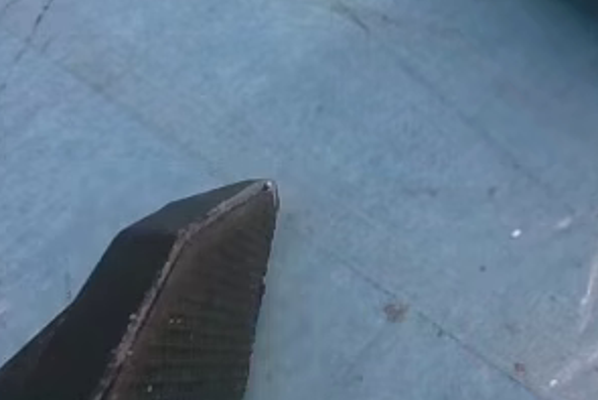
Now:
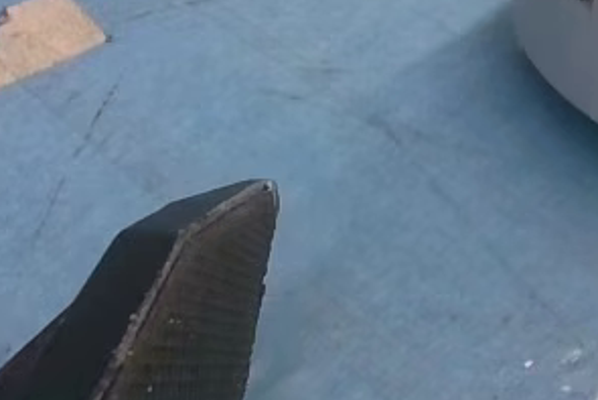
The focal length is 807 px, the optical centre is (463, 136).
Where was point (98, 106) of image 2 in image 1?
[38, 10]
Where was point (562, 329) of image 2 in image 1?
[549, 198]
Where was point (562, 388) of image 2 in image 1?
[554, 255]
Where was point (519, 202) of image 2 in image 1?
[497, 77]
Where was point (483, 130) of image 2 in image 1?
[454, 10]
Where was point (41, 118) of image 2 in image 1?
out of view
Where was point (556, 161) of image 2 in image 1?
[533, 35]
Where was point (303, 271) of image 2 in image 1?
[268, 157]
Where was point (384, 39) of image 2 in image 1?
out of view
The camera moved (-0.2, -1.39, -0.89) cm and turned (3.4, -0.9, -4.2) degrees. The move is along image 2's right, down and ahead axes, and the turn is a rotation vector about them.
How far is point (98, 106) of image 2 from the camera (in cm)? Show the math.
Same point in image 1: (38, 10)
Lens distortion: small
Corrected for the turn = (38, 10) rotated by (-3.4, 0.9, 4.2) degrees = (66, 30)
Disparity in y = 30 − 106 = -76 px
Pixels from centre = 30 − 136 = -106 px
Depth = (focal length × move down − pixels from centre × move ahead) ÷ disparity = (807 × (-1.39) − (-106) × (-0.89)) ÷ (-76) = (-1121.73 − 94.34) ÷ (-76) = -1216.07 ÷ (-76) = 16.0 cm
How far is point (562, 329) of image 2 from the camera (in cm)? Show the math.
Same point in image 1: (549, 198)
Lens distortion: small
Corrected for the turn = (549, 198) rotated by (-3.4, 0.9, 4.2) degrees = (556, 253)
Disparity in y = 253 − 329 = -76 px
Pixels from centre = 253 − 136 = 117 px
Depth = (focal length × move down − pixels from centre × move ahead) ÷ disparity = (807 × (-1.39) − 117 × (-0.89)) ÷ (-76) = (-1121.73 − (-104.13)) ÷ (-76) = -1017.6 ÷ (-76) = 13.4 cm
